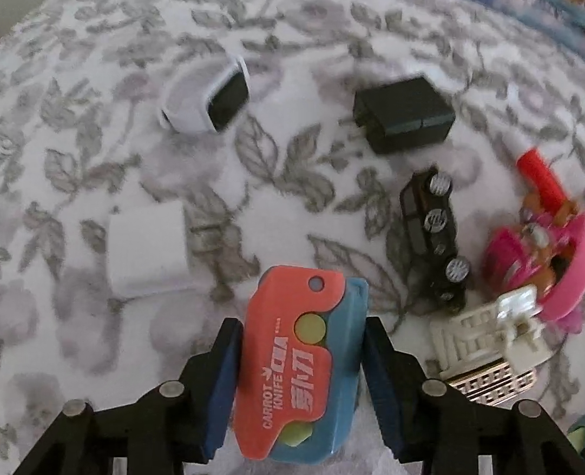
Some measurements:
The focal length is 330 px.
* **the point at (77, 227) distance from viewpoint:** 7.0 inches
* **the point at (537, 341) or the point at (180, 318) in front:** the point at (537, 341)
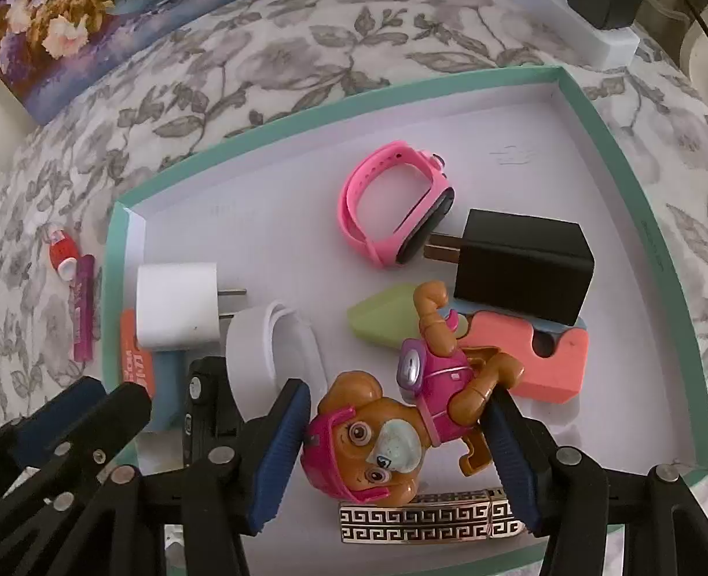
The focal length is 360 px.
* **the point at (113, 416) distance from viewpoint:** 4.0 inches
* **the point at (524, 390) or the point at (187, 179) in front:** the point at (524, 390)
